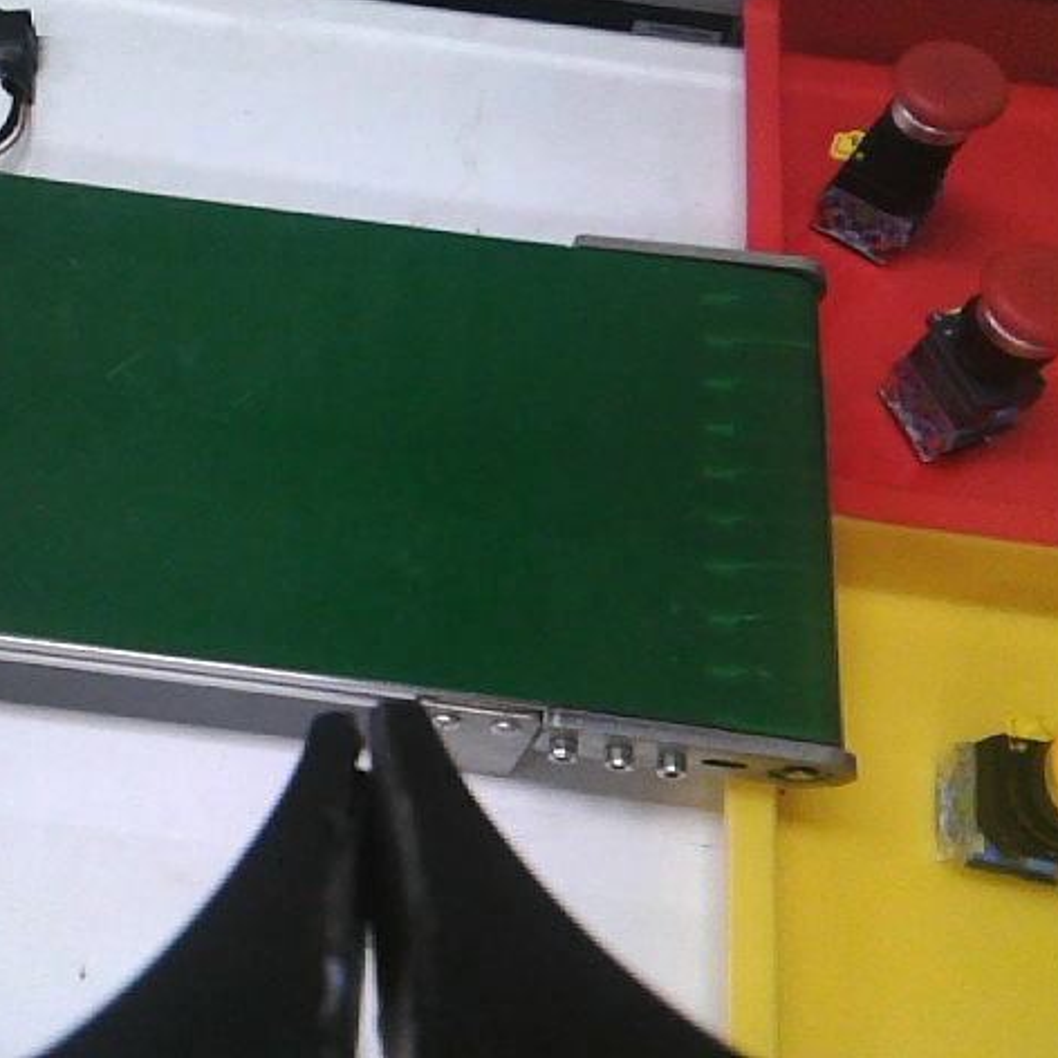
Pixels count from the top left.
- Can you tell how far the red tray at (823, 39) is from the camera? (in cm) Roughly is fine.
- 48 centimetres.
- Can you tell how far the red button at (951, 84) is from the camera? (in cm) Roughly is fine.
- 38 centimetres.
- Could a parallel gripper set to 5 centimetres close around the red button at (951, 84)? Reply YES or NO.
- YES.
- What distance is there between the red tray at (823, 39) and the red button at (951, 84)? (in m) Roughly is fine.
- 0.11 metres.
